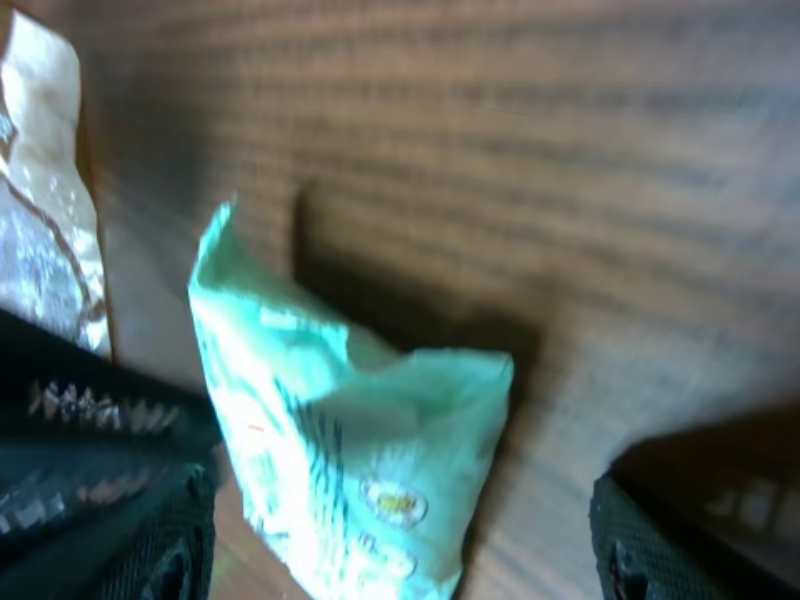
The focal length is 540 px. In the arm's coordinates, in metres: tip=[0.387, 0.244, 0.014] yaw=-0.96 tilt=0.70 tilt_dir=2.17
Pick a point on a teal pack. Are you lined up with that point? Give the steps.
Teal pack: at (364, 424)
Spot straight below the gripper: (488, 433)
Gap right in the picture ≈ -0.021 m
Gap up in the picture ≈ -0.001 m
Picture right, in the arm's axes = (cos(yaw), sin(yaw)) = (cos(-0.96), sin(-0.96)) = (0.574, -0.819)
Picture up, in the arm's axes = (-sin(yaw), cos(yaw)) = (0.819, 0.574)
Move = gap right * picture right + gap up * picture up = -0.021 * (0.574, -0.819) + (-0.001) * (0.819, 0.574) = (-0.013, 0.017) m
New position = tip + move = (0.387, 0.244) + (-0.013, 0.017) = (0.374, 0.261) m
Distance to move = sqrt((-0.013)^2 + 0.017^2) = 0.021 m
Lined up (within 0.02 m)? 0.021 >= 0.02, so no
